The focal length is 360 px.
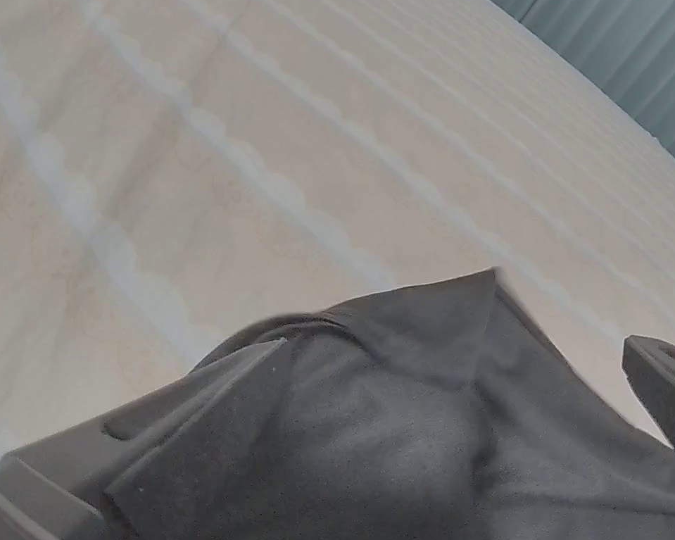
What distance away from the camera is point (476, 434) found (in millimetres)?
142

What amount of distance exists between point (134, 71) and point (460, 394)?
0.23 m

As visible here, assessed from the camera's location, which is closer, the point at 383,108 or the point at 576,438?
the point at 576,438

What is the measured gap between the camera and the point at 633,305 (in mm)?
238

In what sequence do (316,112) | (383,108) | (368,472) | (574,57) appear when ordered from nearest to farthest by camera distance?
(368,472)
(316,112)
(383,108)
(574,57)

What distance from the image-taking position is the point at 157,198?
156mm

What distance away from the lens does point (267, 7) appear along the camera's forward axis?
0.27 metres

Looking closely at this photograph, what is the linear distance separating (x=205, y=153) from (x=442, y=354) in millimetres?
143

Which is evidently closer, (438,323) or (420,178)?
(438,323)

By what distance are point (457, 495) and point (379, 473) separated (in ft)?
0.10

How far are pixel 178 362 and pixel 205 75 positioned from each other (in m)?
0.16

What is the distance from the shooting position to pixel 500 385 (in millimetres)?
157

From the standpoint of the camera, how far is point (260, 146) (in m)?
0.19

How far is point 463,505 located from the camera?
125 mm

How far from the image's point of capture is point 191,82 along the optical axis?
0.20m

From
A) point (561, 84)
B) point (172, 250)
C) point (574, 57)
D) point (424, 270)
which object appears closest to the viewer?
point (172, 250)

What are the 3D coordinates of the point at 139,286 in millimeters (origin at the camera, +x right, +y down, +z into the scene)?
(-73, 9, 137)

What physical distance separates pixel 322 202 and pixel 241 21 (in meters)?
0.18

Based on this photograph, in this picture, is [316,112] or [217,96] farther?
[316,112]

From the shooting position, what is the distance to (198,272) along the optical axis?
0.15 meters

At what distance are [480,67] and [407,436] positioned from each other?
44.9cm

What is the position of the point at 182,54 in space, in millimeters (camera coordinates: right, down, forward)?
(-105, -124, 204)

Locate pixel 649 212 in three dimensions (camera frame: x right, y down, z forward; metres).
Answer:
(0.407, -0.055, 0.366)
